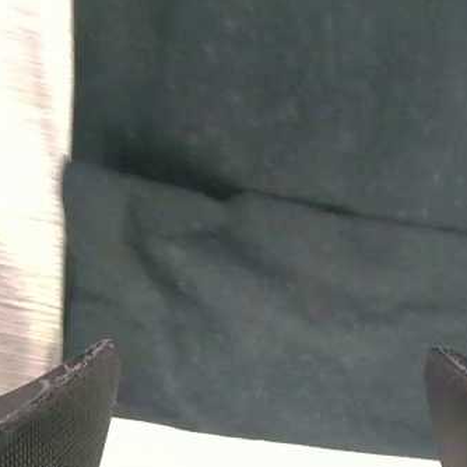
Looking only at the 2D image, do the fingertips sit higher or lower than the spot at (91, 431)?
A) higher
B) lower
A
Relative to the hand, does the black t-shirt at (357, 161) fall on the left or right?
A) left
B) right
B
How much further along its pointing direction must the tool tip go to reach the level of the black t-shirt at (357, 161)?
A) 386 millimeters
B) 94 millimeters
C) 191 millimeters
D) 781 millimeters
B
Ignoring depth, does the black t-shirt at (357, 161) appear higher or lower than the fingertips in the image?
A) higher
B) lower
A
